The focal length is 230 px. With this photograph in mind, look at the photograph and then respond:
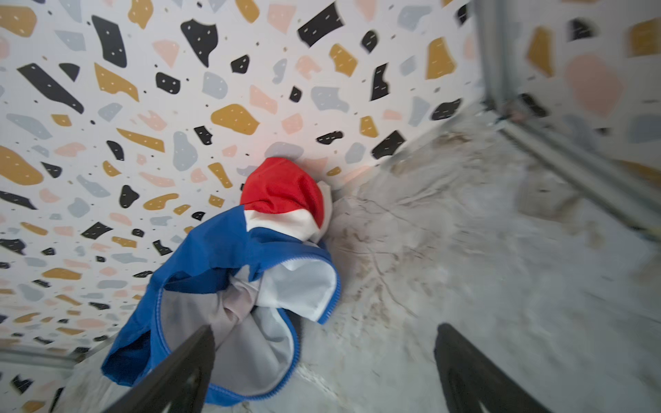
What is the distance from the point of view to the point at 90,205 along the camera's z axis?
1.267ft

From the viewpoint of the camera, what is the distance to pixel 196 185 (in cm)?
39.4

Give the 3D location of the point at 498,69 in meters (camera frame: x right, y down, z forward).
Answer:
(0.229, -0.168, 0.306)

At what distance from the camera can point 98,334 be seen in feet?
2.093

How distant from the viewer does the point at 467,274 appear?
0.754 ft

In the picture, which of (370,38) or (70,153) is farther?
(70,153)

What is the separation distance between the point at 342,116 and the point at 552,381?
0.335 metres

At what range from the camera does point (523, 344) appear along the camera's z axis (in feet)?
0.599

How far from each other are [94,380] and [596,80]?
999 mm

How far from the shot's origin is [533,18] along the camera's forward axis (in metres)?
0.250

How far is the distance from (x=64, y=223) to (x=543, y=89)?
0.749m

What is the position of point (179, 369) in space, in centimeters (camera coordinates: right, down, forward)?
(-4.5, 4.8, 7.2)

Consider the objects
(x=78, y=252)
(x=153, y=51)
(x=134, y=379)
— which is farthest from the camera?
(x=78, y=252)

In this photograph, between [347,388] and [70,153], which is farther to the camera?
[70,153]

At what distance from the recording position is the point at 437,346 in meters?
0.093

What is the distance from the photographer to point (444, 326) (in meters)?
0.091

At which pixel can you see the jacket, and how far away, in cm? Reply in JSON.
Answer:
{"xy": [232, 271], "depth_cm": 31.6}

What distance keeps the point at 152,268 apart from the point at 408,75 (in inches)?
23.87
